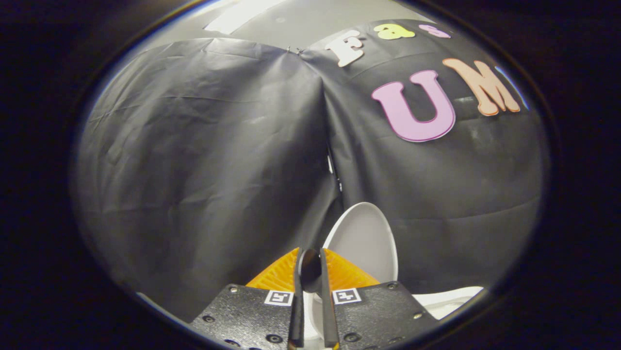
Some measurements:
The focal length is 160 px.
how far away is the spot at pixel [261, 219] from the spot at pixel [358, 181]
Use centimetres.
36.0 centimetres
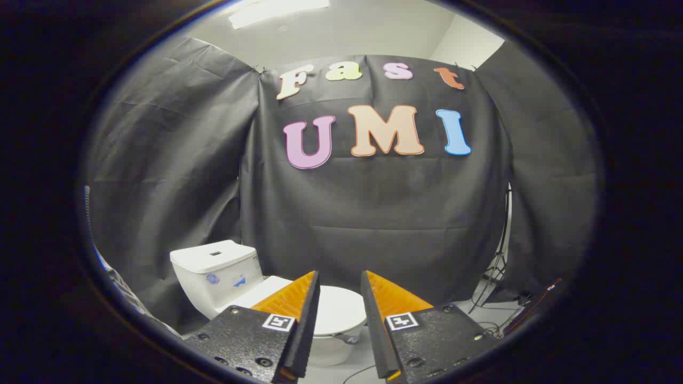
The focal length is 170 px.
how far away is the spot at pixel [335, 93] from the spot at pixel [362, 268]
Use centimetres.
100.2 centimetres
